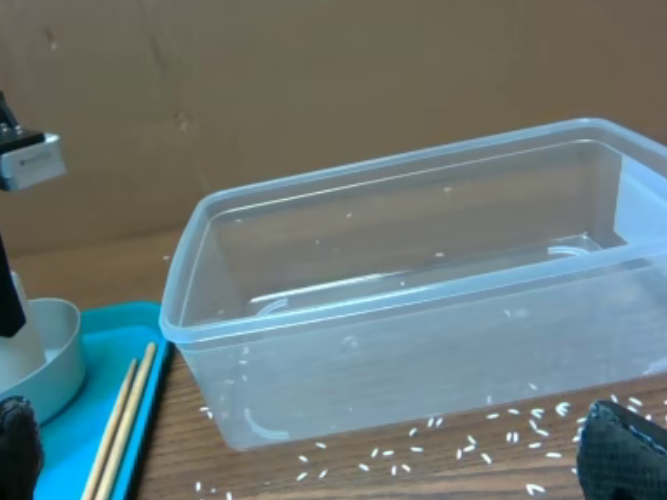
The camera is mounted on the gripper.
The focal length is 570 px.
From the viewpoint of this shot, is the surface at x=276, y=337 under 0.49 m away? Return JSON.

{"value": true}

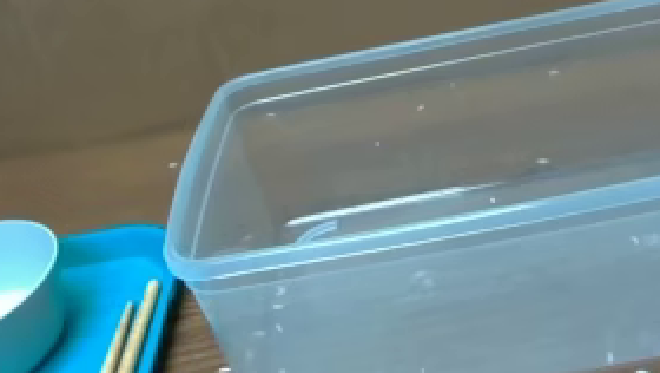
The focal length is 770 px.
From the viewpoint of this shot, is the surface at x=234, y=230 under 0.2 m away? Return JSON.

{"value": false}

